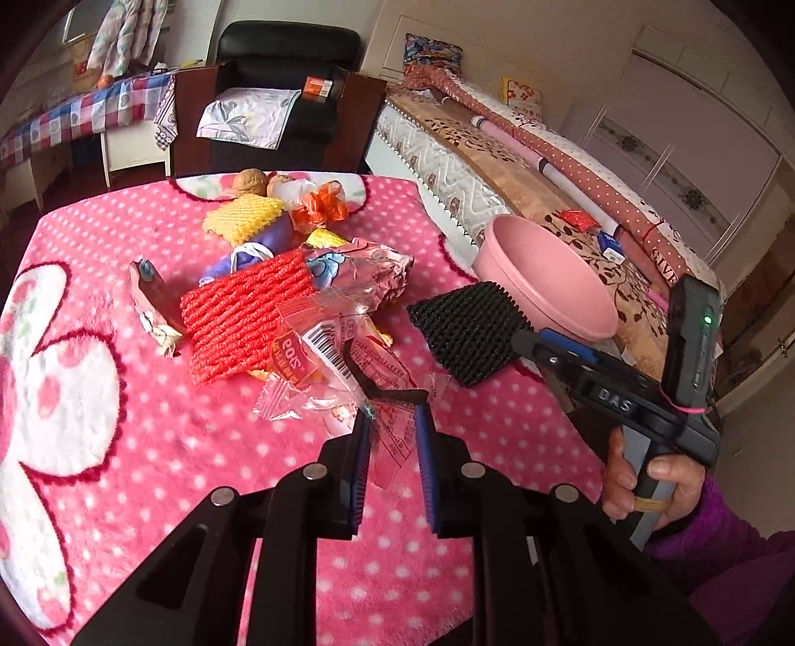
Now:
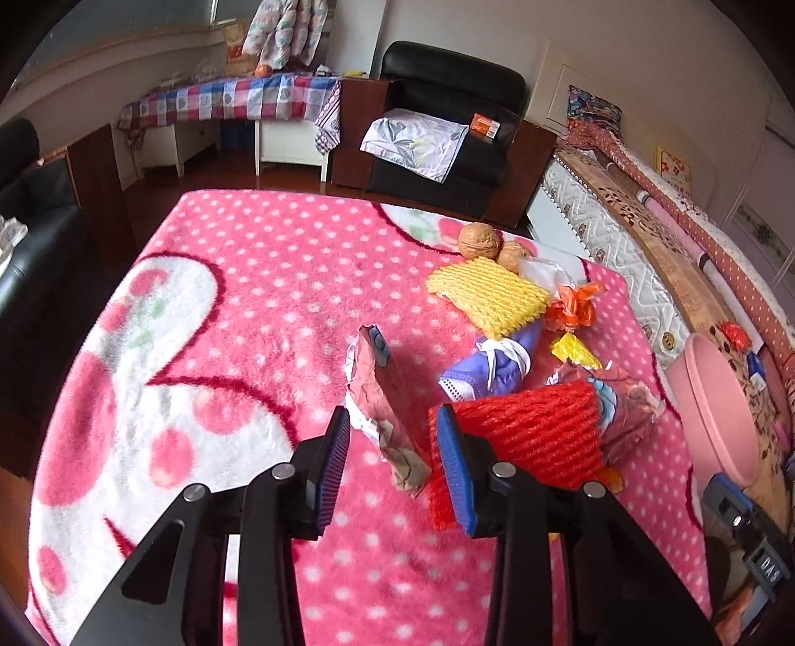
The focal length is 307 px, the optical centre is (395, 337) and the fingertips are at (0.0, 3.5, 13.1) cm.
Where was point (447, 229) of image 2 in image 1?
[227, 182]
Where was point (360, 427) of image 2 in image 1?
[148, 329]
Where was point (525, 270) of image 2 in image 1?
[277, 191]
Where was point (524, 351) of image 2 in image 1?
[265, 248]
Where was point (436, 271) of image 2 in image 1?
[209, 214]
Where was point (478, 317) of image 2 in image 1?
[226, 234]
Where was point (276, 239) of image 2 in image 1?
[102, 230]
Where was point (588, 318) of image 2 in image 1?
[339, 213]
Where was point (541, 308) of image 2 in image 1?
[276, 213]
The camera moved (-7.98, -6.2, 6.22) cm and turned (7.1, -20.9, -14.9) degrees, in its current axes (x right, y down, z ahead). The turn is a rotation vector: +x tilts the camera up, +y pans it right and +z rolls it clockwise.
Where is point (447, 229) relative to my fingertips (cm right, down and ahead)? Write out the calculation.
Match in image 1: (227, 182)
Lens distortion: too large to triangulate
Depth by eye ≈ 27.7 cm
Right of the camera ≈ 5.0 cm
Down from the camera ≈ -10.3 cm
From the fingertips = (right, down, depth) - fingertips = (5.0, -10.3, 27.7) - (0.0, 3.5, 13.1) = (5.0, -13.8, 14.6) cm
Between the fingers? no
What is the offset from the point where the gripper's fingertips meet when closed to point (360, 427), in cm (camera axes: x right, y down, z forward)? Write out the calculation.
Match in image 1: (148, 329)
Lens distortion: too large to triangulate
Depth by eye ≈ 14.8 cm
Right of the camera ≈ -1.8 cm
Down from the camera ≈ 4.5 cm
From the fingertips = (right, down, depth) - fingertips = (-1.8, 4.5, 14.8) - (0.0, 3.5, 13.1) = (-1.8, 1.0, 1.7) cm
Between the fingers? maybe
